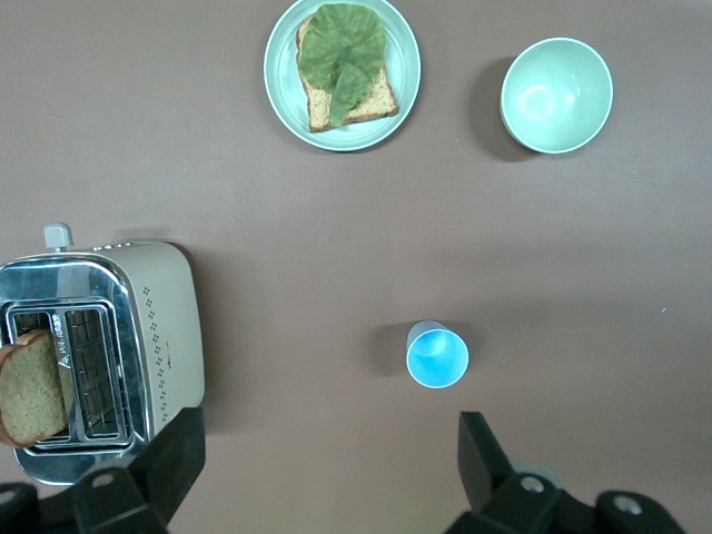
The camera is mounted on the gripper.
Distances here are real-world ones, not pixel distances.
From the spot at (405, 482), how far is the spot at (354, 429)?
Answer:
The Euclidean distance from the spot at (405, 482) to the spot at (354, 429) measures 11.6cm.
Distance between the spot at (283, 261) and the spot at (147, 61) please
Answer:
The estimated distance from the spot at (147, 61) to the spot at (283, 261) is 31.8cm.
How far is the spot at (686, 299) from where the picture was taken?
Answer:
Along the camera's viewing axis, the spot at (686, 299) is 61.0cm out.
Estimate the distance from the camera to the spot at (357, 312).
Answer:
The distance between the camera and the spot at (357, 312) comes out to 61.4cm.
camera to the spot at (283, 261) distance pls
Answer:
The distance from the camera to the spot at (283, 261) is 60.4cm.
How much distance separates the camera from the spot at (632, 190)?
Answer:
The spot at (632, 190) lies at roughly 58.9cm from the camera.
